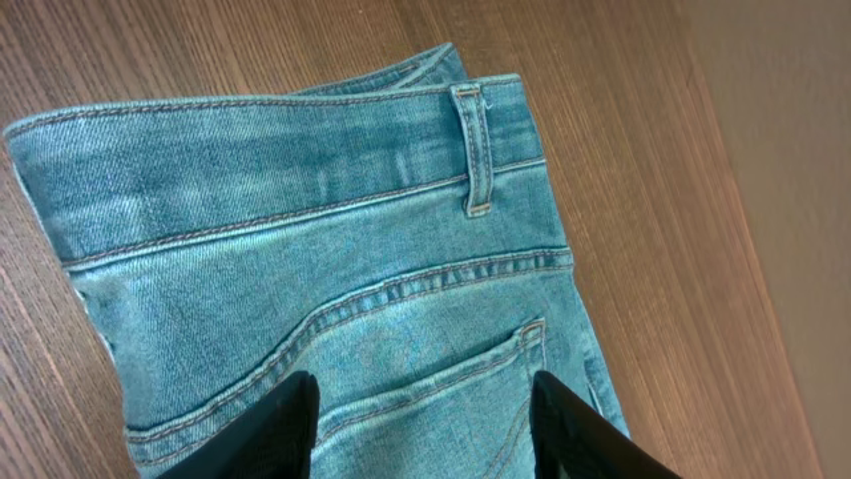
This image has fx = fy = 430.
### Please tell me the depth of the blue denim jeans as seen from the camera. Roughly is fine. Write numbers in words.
twenty centimetres

